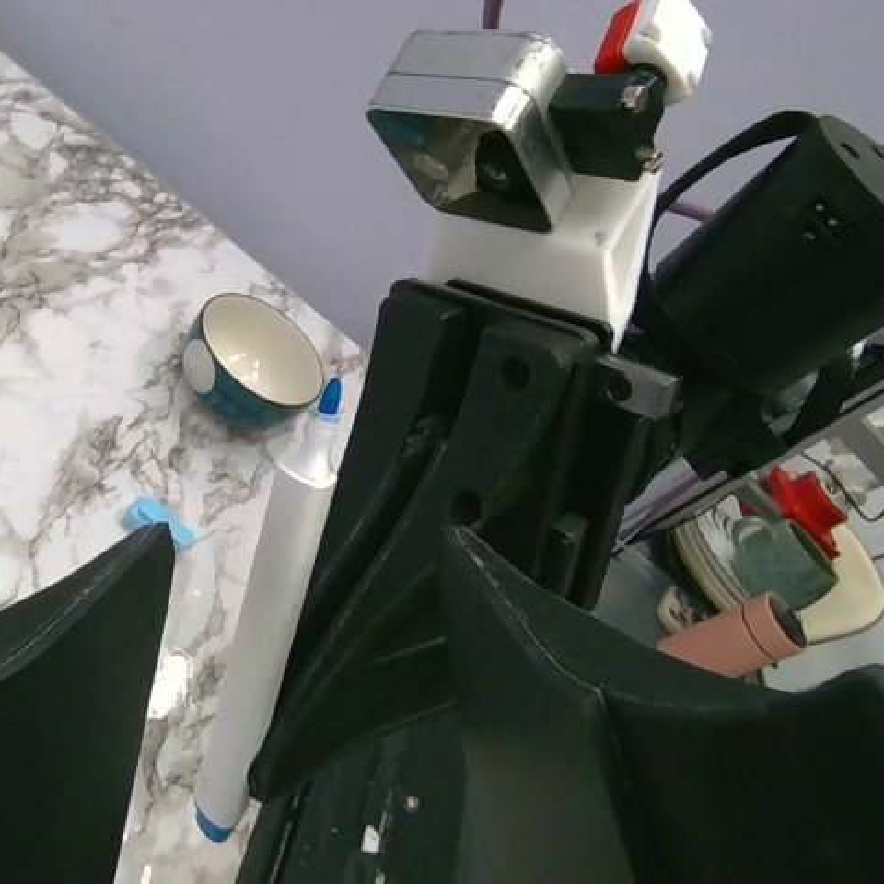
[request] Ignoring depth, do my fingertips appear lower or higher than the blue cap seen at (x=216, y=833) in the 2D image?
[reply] higher
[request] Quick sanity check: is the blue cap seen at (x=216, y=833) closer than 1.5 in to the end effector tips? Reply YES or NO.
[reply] NO
